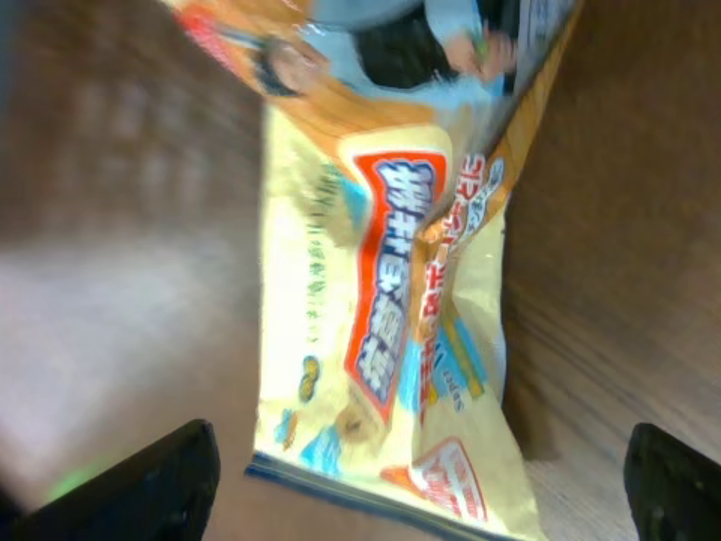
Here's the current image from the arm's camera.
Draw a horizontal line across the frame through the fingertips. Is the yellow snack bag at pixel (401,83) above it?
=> Yes.
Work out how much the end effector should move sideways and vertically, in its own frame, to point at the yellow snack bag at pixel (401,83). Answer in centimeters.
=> Left by 0.5 centimeters / up by 6.3 centimeters.
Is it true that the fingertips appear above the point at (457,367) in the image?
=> No.
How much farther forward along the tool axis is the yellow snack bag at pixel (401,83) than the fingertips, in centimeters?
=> 6.0 centimeters.
